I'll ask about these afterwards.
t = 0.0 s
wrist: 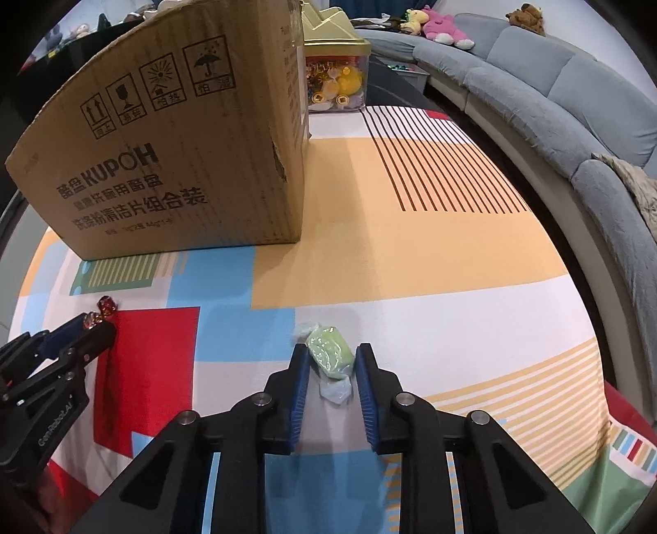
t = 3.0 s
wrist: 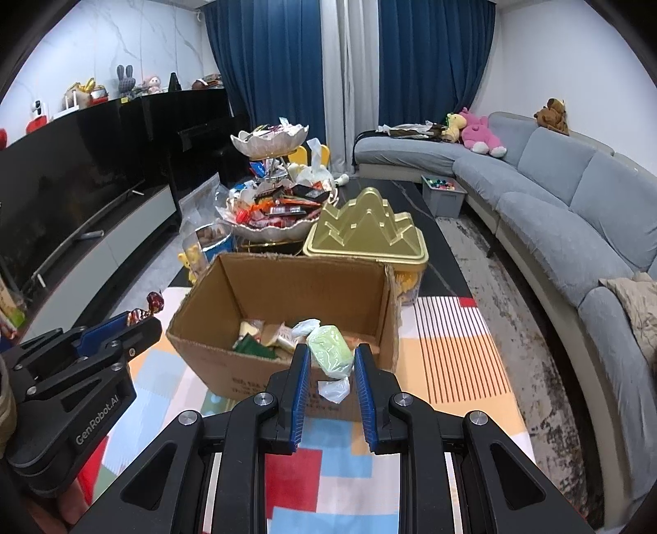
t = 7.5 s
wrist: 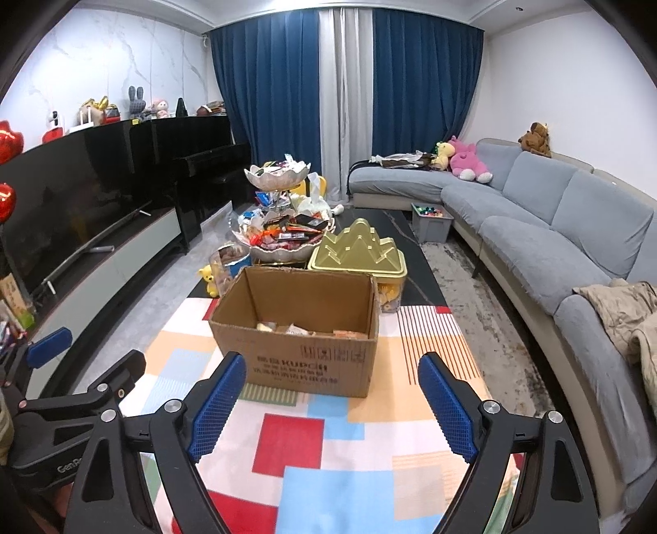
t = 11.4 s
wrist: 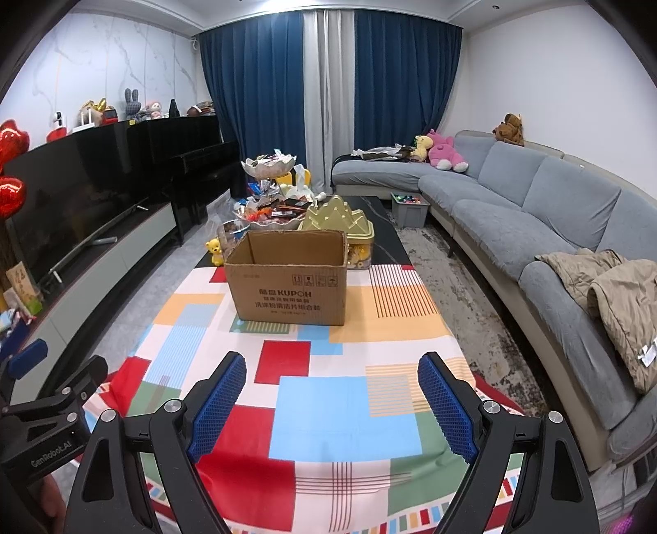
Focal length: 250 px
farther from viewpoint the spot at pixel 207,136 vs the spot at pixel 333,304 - The spot at pixel 207,136.
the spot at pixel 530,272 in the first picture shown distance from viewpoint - 15.4 cm.
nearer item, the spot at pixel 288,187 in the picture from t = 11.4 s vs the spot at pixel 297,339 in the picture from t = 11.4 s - The spot at pixel 297,339 in the picture from t = 11.4 s.
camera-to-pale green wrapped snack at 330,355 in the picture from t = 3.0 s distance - 11.9 cm.
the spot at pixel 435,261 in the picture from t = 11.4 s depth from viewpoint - 151.3 cm.
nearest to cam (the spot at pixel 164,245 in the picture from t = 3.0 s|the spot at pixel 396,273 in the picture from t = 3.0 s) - The spot at pixel 396,273 in the picture from t = 3.0 s.
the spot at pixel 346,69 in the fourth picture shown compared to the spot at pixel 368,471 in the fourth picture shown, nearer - The spot at pixel 368,471 in the fourth picture shown.
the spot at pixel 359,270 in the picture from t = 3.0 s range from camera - 31.2 cm.
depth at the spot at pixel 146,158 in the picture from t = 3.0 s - 128.1 cm.
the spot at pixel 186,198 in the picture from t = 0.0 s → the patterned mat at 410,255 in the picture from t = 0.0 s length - 14.4 cm.
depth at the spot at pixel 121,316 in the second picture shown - 13.3 cm.
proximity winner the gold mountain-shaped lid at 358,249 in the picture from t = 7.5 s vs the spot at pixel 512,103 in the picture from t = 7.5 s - The gold mountain-shaped lid at 358,249 in the picture from t = 7.5 s.
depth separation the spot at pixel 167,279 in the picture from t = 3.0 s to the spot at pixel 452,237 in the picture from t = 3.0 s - 19.0 cm.
